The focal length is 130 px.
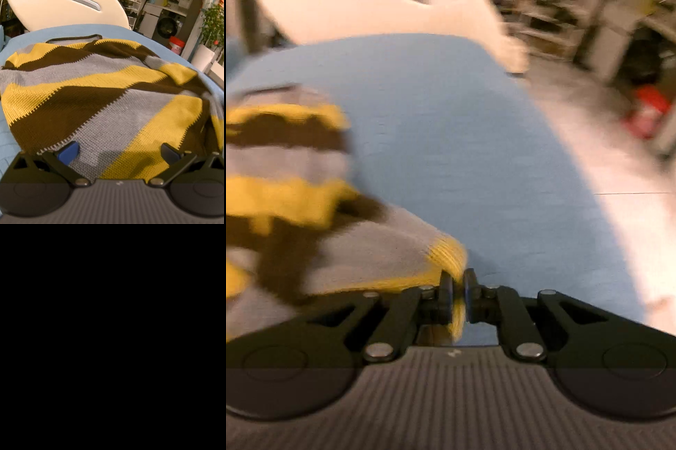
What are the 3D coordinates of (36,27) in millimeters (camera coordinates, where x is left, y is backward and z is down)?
(558, -665, -614)

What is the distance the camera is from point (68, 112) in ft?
0.558

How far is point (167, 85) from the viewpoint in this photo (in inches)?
10.94

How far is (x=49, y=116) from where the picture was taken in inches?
6.30

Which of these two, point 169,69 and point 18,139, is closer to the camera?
point 18,139

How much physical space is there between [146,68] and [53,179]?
1.005 feet

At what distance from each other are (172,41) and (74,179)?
10.229 feet

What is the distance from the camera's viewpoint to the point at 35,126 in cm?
14.6

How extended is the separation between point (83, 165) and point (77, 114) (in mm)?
69

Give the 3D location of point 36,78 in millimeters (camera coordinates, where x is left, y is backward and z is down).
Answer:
(141, -206, -63)

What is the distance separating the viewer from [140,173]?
137 mm

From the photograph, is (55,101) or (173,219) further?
(55,101)

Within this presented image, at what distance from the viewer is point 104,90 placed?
0.635 ft

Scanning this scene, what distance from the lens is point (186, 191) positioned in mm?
46

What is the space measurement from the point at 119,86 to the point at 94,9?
98.4 centimetres

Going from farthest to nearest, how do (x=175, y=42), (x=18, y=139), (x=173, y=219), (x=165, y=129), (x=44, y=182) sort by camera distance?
(x=175, y=42) → (x=165, y=129) → (x=18, y=139) → (x=44, y=182) → (x=173, y=219)

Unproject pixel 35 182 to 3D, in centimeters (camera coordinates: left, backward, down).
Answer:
(4.2, -5.3, 3.7)

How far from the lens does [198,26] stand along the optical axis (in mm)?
1736

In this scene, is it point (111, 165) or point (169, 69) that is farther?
point (169, 69)

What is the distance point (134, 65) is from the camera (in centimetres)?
30.0

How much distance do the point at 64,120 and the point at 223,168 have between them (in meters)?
0.174

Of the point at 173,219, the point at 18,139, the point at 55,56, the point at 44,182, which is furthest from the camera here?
the point at 55,56

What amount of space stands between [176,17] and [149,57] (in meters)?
3.123
